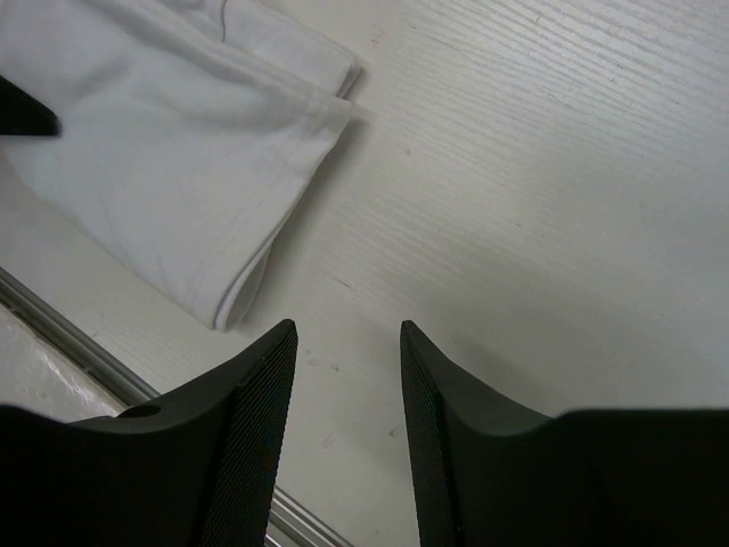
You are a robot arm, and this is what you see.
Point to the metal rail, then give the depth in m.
x=57, y=325, 0.363 m
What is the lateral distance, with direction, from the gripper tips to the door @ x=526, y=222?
No door in view
